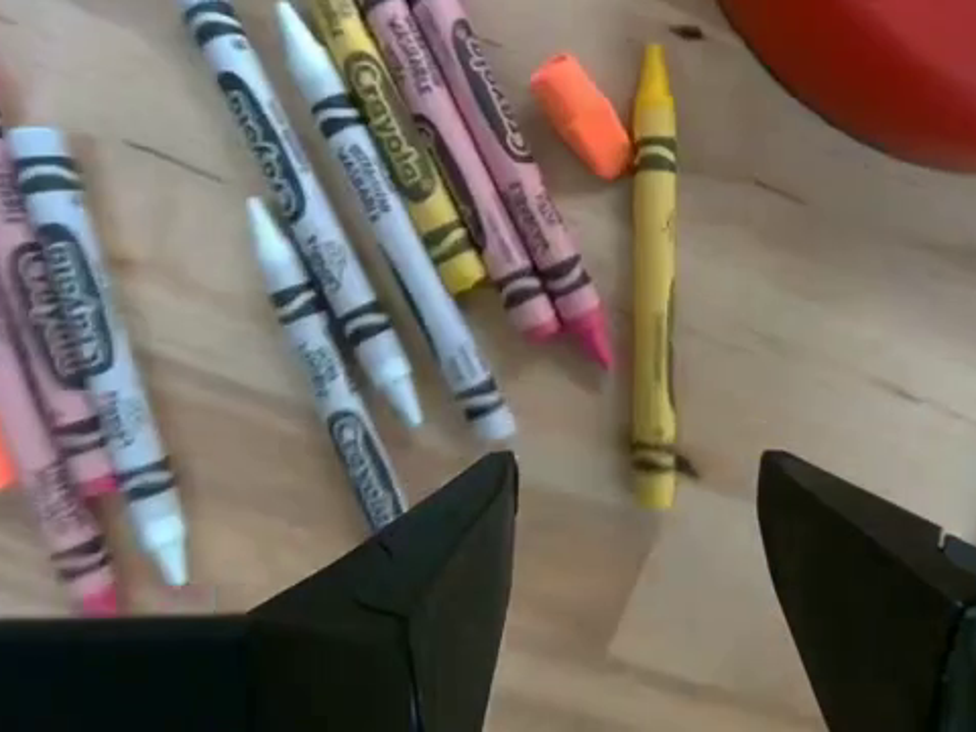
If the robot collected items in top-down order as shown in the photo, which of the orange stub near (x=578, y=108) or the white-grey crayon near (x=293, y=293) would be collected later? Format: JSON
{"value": "the white-grey crayon"}
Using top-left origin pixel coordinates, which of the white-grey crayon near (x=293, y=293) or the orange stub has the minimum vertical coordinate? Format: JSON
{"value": "the orange stub"}
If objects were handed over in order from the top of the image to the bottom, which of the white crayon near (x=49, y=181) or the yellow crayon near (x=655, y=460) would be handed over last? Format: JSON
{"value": "the yellow crayon"}
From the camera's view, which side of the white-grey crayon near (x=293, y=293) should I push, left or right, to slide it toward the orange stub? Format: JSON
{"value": "left"}
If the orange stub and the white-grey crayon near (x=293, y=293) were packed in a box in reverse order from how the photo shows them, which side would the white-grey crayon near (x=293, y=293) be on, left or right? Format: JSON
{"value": "right"}
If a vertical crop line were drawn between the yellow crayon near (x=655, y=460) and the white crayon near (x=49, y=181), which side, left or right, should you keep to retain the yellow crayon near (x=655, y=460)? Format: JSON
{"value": "right"}
